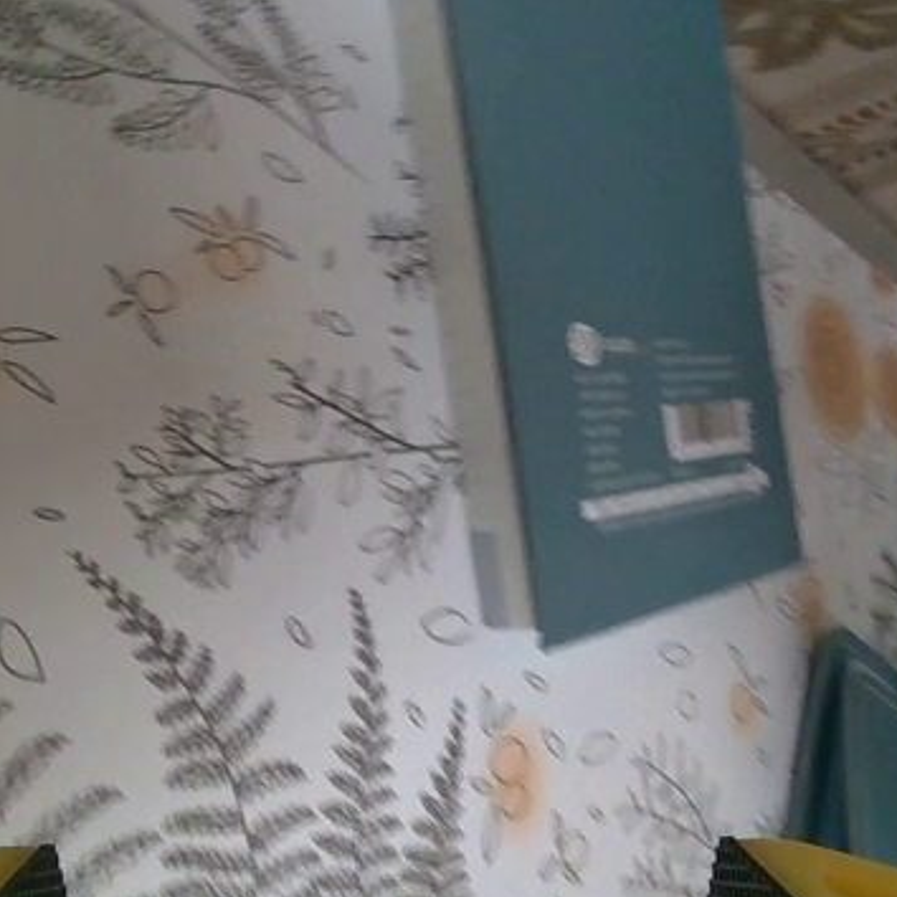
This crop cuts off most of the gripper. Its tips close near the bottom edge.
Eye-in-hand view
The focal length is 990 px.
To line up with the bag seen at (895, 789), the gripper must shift right.
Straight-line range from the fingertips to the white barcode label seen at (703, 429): 12.6 cm.
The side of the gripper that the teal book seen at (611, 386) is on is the right.
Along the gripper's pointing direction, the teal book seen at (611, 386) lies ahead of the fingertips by 9.5 cm.
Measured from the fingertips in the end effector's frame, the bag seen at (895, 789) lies 12.0 cm to the right, 8.3 cm down and 11.0 cm forward.
